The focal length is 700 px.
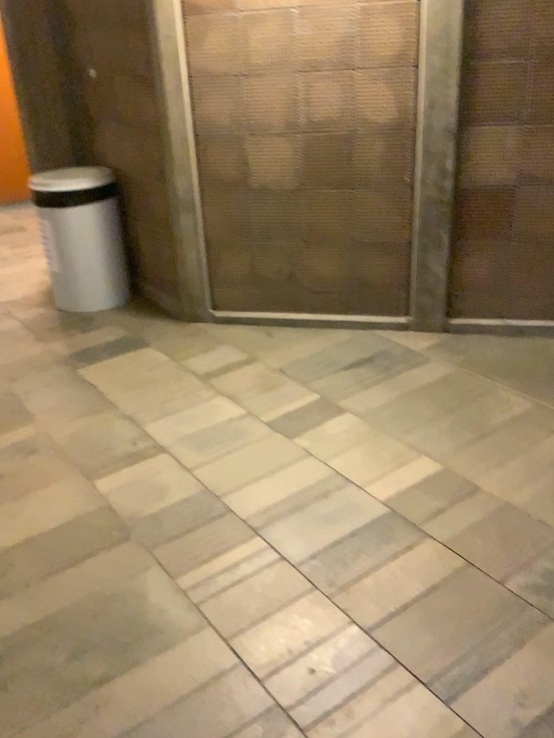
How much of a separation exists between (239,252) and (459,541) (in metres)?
1.93

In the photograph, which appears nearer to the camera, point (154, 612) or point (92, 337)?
point (154, 612)

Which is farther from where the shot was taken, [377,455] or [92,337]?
[92,337]

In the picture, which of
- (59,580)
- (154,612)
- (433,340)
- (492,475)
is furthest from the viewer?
(433,340)

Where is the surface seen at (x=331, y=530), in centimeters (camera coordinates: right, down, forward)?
(17, 50, 217)

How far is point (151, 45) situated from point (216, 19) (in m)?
0.33

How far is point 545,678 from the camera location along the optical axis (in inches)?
65.8

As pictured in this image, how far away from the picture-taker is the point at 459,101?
9.73ft

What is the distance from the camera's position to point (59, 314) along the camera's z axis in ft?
12.8

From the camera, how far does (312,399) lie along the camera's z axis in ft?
9.52

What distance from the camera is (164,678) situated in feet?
5.63

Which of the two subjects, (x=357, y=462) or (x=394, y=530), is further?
(x=357, y=462)

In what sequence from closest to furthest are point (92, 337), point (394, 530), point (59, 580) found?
point (59, 580), point (394, 530), point (92, 337)

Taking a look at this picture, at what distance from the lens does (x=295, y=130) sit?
125 inches

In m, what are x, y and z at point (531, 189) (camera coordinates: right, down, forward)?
(1.11, -0.78, 3.06)

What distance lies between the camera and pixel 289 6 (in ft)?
9.64

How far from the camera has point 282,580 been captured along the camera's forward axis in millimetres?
1997

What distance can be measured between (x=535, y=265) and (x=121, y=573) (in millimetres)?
2273

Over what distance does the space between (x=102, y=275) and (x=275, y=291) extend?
1.02 meters

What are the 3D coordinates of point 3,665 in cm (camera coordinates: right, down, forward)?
(-69, 75, 177)

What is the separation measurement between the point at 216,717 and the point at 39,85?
3.55 metres

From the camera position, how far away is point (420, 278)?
3355 millimetres

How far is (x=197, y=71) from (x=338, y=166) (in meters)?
0.77
